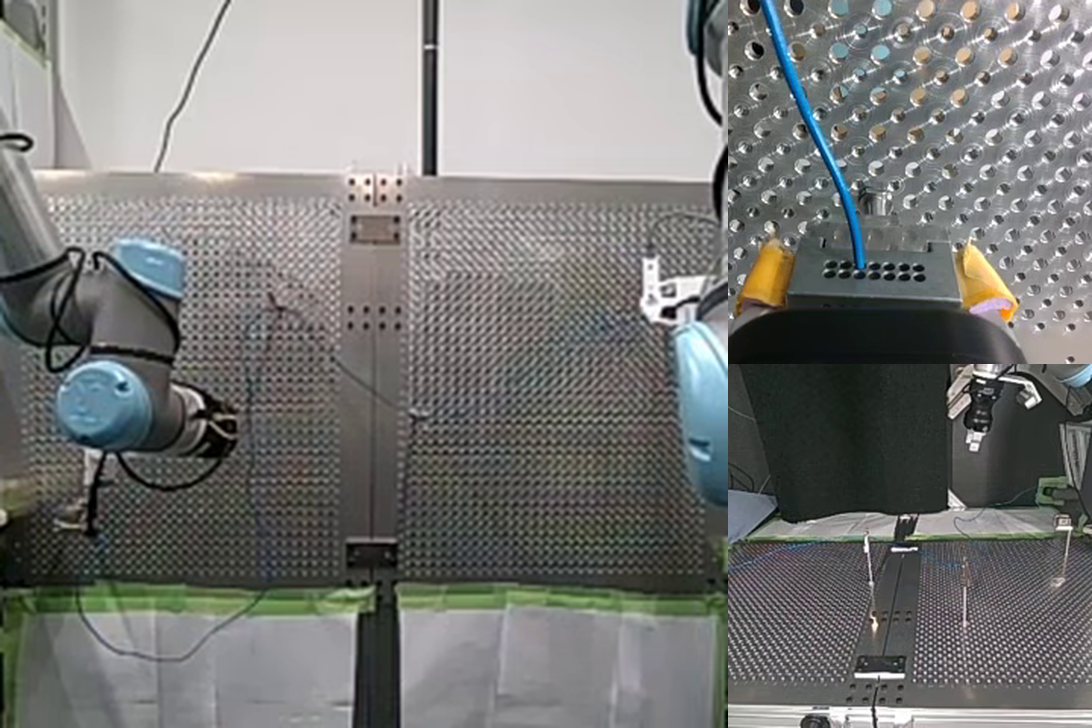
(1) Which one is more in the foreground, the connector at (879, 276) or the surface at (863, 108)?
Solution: The connector at (879, 276)
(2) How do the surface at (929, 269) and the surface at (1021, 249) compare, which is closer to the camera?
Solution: The surface at (929, 269)
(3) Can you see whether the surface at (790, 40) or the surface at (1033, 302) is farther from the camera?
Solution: The surface at (1033, 302)
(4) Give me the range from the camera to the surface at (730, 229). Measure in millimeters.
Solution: 259 mm
